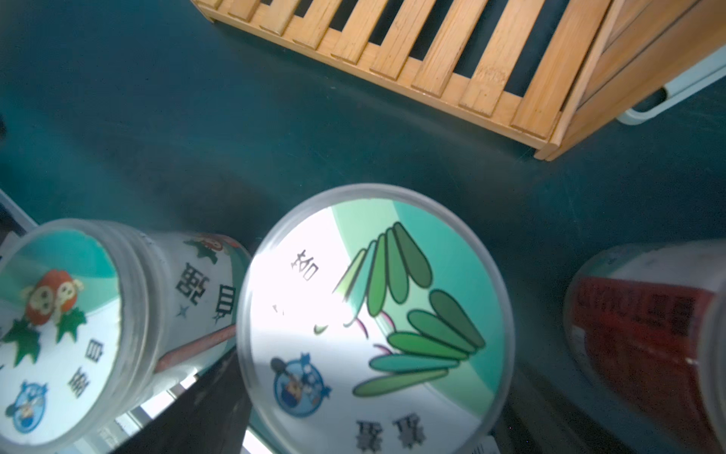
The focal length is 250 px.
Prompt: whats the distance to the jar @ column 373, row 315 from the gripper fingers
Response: Roughly 3.2 cm

